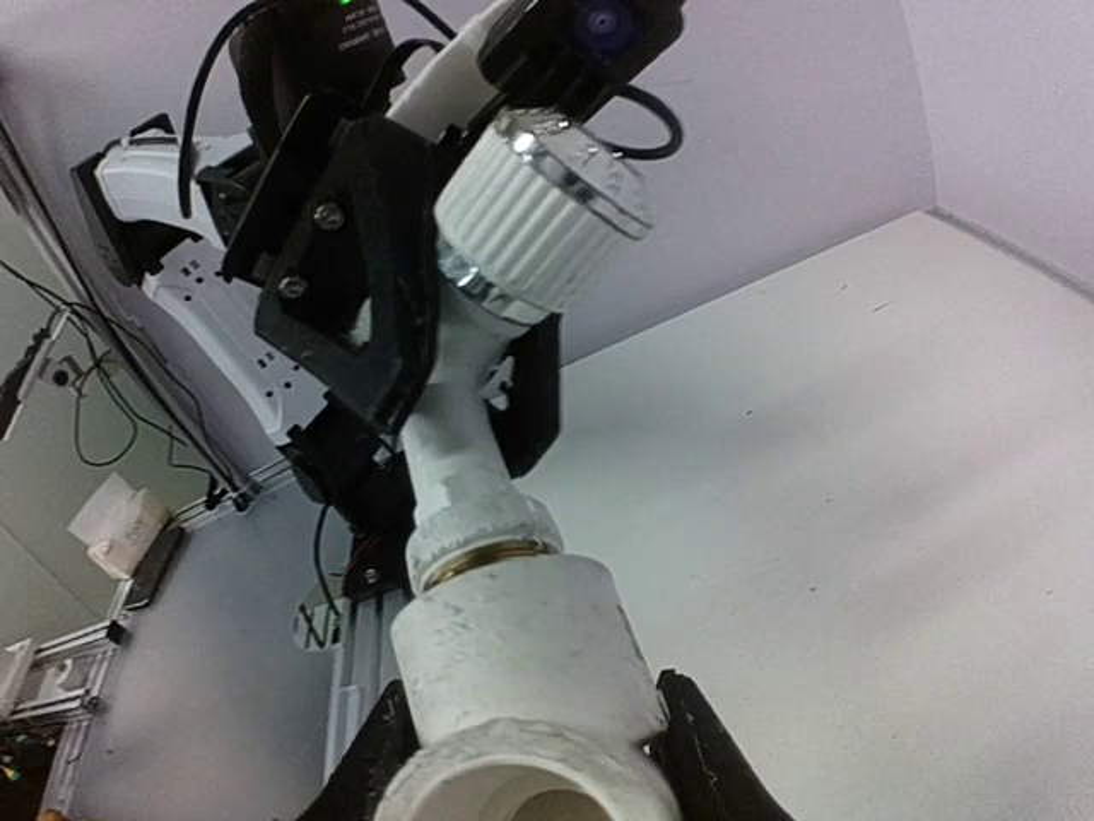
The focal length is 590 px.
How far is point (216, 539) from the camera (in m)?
0.740
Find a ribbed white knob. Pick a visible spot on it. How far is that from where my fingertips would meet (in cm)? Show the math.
Where the fingertips would meet: pixel (547, 706), depth ≈ 9.4 cm
Ribbed white knob: pixel (541, 204), depth ≈ 9.5 cm
Forward = object depth - fingertip depth = 9.5 - 9.4 = 0.1 cm
Right of the fingertips ≈ -0.1 cm
Down from the fingertips ≈ -8.6 cm
Distance = sqrt(forward^2 + right^2 + down^2) = sqrt(0.1^2 + (-0.1)^2 + (-8.6)^2) = 8.6 cm
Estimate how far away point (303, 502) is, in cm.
71.2
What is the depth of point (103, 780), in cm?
44.3
